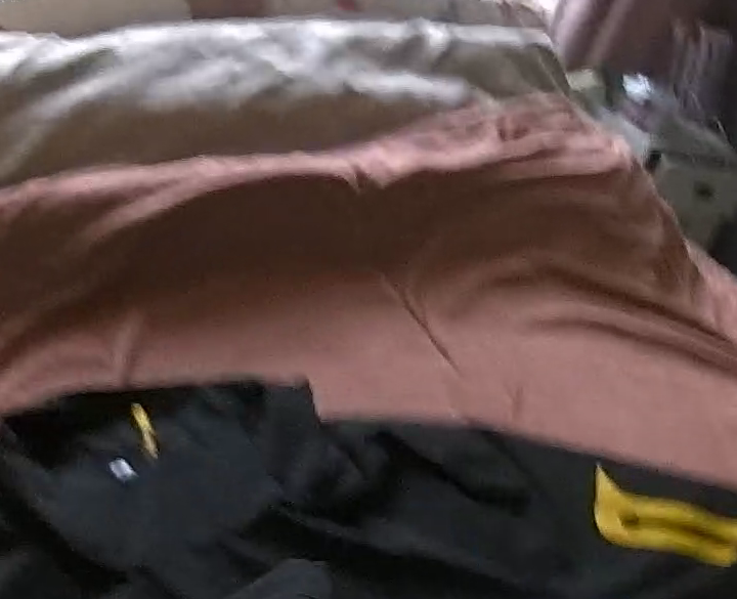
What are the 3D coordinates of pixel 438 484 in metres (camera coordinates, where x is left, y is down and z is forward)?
(-0.045, 0.121, 0.397)

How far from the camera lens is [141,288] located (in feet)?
1.755

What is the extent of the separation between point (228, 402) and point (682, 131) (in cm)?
135.8

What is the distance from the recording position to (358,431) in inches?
16.62

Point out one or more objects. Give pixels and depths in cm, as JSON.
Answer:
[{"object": "bed", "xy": [177, 256], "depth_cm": 55.0}, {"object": "rumpled rust-brown satin cover", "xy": [302, 275], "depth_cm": 58.7}, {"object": "beige duvet", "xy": [75, 103], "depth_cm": 70.2}]

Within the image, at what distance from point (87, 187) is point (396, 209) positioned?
0.303 m

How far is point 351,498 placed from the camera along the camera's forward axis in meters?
0.375

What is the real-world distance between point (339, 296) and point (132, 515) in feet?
0.940

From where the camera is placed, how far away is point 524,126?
2.576ft

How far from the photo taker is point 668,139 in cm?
133.7

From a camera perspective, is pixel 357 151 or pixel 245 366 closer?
pixel 245 366

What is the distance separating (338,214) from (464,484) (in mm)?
308

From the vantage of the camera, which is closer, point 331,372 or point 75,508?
point 75,508

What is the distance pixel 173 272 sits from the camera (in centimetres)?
54.8

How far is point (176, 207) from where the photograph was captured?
21.65 inches

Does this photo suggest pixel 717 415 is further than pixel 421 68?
No

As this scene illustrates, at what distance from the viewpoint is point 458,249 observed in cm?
63.8

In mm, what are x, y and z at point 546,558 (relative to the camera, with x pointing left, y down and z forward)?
(-111, 162, 360)
